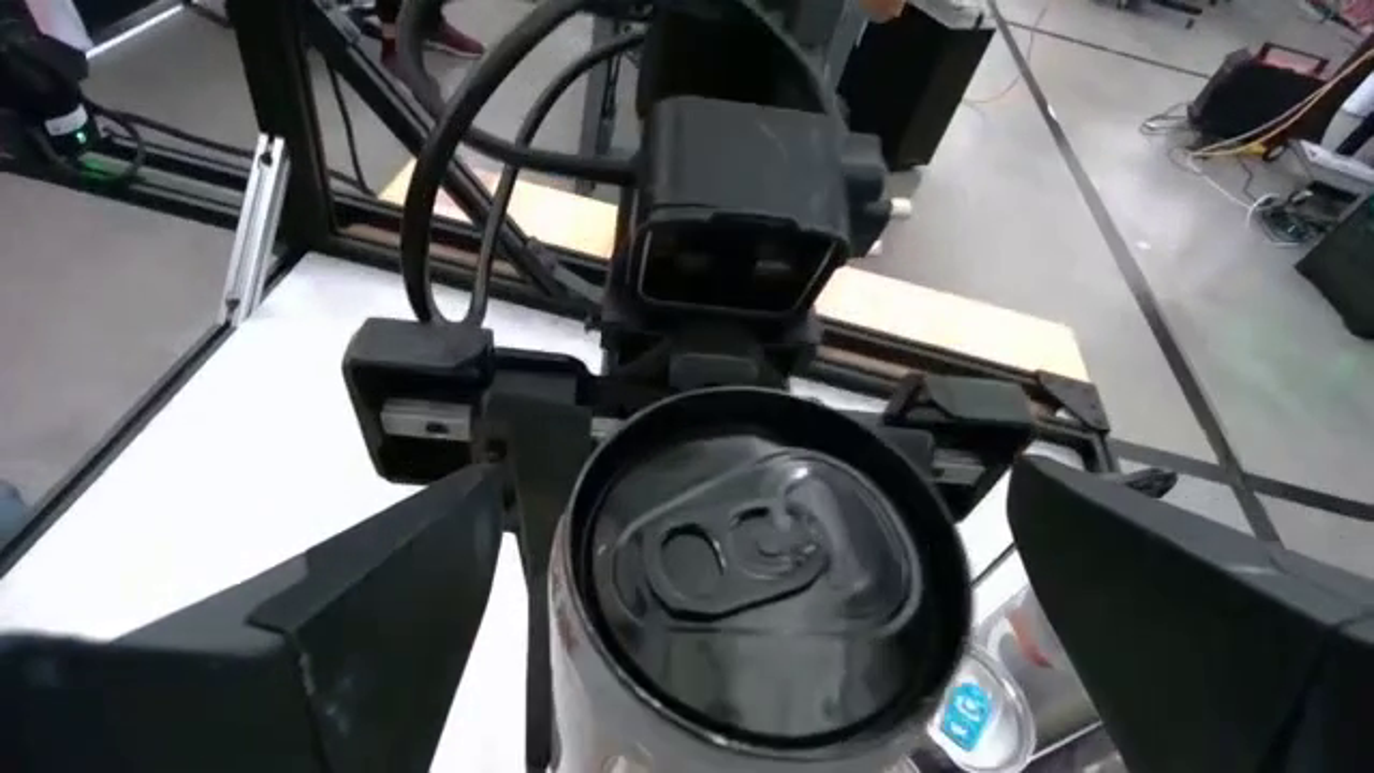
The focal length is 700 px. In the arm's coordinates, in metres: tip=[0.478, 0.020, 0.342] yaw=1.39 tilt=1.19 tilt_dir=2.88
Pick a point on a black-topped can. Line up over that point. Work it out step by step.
Black-topped can: at (761, 593)
Going straight down, the gripper lands at: (754, 507)
Gap right in the image ≈ -0.002 m
Gap up in the image ≈ -0.018 m
Image right, in the arm's axes = (cos(yaw), sin(yaw)) = (cos(1.39), sin(1.39)) = (0.180, 0.984)
Image up, in the arm's axes = (-sin(yaw), cos(yaw)) = (-0.984, 0.180)
Move = gap right * image right + gap up * image up = -0.002 * (0.180, 0.984) + (-0.018) * (-0.984, 0.180) = (0.017, -0.005) m
Target = tip + move = (0.478, 0.020) + (0.017, -0.005) = (0.495, 0.015) m
Distance to move = sqrt(0.017^2 + (-0.005)^2) = 0.018 m
Lined up before the move (within 0.02 m)? 0.018 < 0.02, so yes
